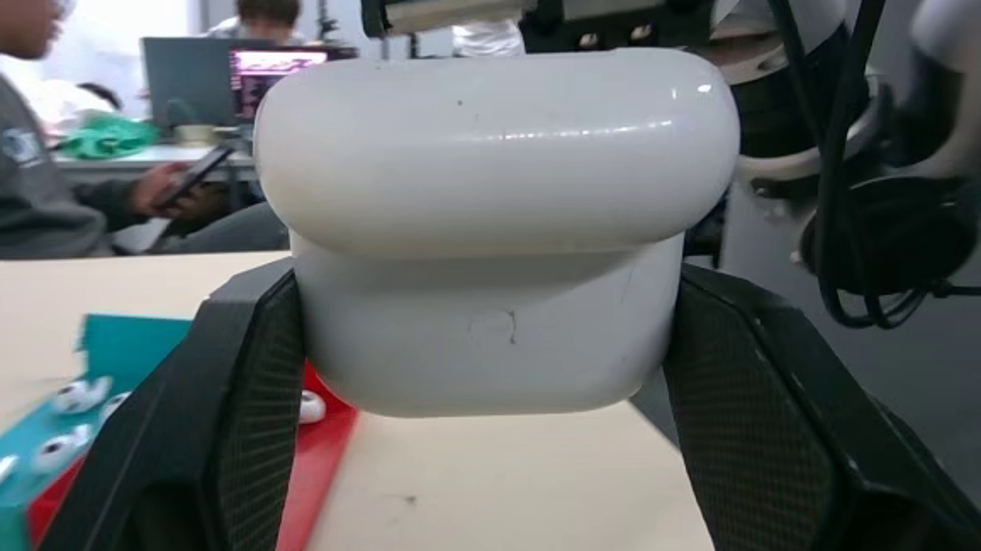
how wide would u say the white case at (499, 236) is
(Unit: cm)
roughly 4.9 cm
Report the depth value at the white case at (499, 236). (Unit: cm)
7.6 cm or so.
